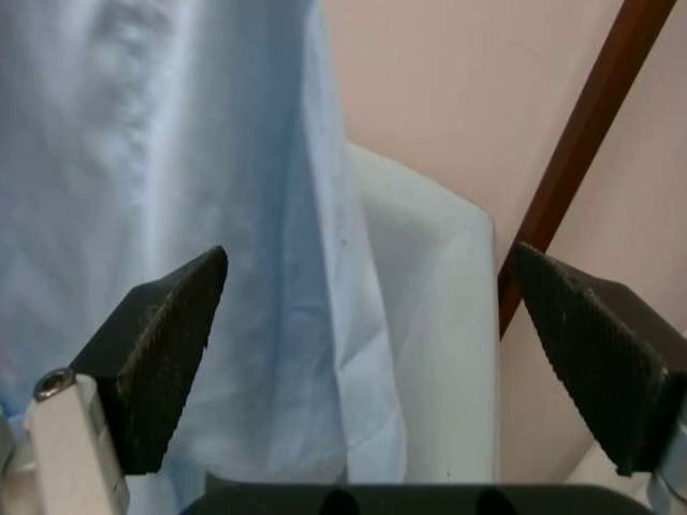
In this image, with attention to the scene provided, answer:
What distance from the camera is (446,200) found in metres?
0.620

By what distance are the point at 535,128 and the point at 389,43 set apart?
28.1 centimetres

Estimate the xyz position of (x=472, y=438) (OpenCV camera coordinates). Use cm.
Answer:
(16.0, 16.3, 41.9)

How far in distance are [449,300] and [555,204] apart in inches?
7.81

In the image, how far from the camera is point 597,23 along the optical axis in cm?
53.8

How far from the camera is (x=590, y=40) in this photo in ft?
1.793

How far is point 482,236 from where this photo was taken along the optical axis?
0.586 m

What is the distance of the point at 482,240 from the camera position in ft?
1.900

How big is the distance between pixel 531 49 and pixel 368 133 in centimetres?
29.1

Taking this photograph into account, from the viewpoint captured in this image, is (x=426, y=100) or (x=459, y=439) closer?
(x=459, y=439)

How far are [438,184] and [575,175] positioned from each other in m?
0.220

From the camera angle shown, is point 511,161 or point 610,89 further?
point 511,161

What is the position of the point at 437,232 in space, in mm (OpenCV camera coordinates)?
(160, -33, 577)

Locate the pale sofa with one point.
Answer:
(439,323)

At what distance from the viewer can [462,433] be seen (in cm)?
42.1

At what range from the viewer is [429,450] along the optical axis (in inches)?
16.82

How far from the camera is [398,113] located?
0.648m
